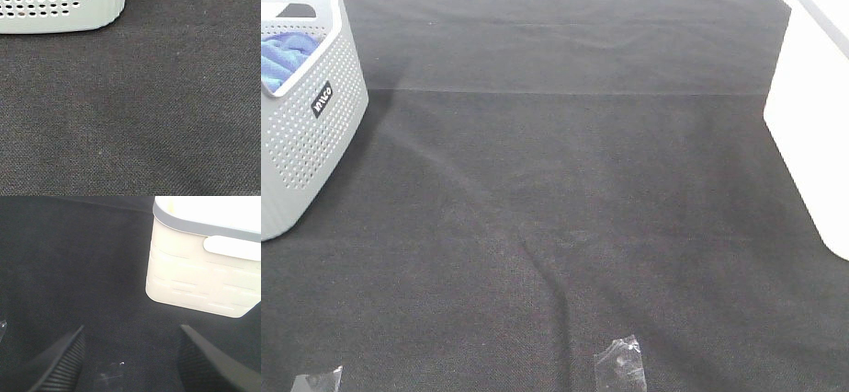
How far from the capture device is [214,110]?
1.366ft

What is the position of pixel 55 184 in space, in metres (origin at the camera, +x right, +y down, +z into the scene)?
(-0.057, 0.066, 0.376)

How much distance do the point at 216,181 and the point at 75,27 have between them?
183mm

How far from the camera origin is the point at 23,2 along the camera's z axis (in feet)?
1.340

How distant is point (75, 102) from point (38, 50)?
7.0 centimetres

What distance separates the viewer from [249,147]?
0.399m

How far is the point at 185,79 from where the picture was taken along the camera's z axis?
1.417 ft

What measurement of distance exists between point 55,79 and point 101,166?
0.302ft

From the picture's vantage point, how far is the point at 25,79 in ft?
1.402

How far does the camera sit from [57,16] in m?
0.428

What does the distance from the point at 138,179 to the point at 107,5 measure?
0.156 metres

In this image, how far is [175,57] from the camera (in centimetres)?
44.5

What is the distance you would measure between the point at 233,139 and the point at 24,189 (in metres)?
0.168

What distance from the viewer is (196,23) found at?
0.467 meters

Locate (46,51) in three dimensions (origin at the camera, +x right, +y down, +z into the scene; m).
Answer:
(-0.078, -0.042, 0.445)

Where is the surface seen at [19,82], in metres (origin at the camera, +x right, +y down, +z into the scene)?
(-0.100, -0.013, 0.425)

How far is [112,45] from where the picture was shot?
1.478ft

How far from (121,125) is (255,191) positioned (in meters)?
0.110
